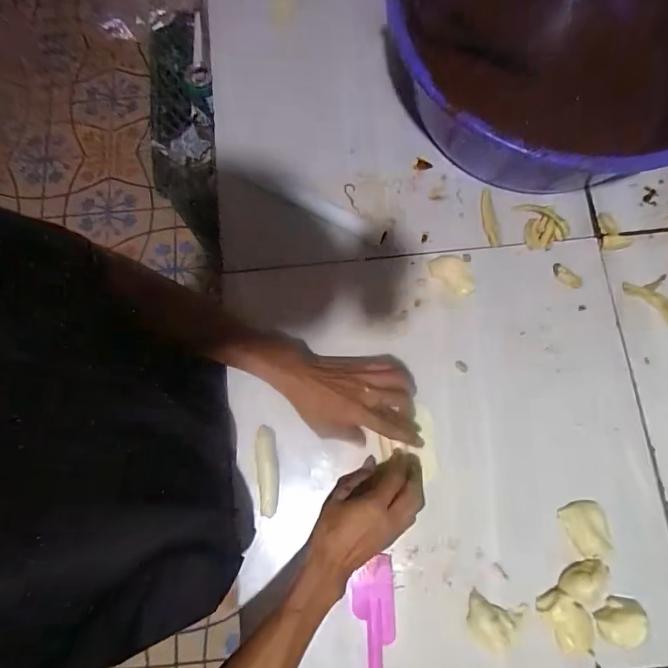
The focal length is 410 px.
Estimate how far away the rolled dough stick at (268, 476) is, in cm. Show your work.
Endpoints: (263, 424), (271, 517)
Physical size ≈ 10.8 cm
Apparent size = sqrt((271 - 263)^2 + (517 - 424)^2) = 93 px
Distance = focal length * physical size / apparent size = 410 * 10.8 / 93 = 47.6 cm
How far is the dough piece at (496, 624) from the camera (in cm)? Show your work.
Endpoints: (467, 598), (523, 618)
Physical size ≈ 6.3 cm
Apparent size = sqrt((523 - 467)^2 + (618 - 598)^2) = 59 px
Distance = focal length * physical size / apparent size = 410 * 6.3 / 59 = 43.8 cm
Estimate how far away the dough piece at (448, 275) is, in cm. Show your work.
Endpoints: (432, 258), (473, 290)
Physical size ≈ 6.4 cm
Apparent size = sqrt((473 - 432)^2 + (290 - 258)^2) = 52 px
Distance = focal length * physical size / apparent size = 410 * 6.4 / 52 = 50.5 cm
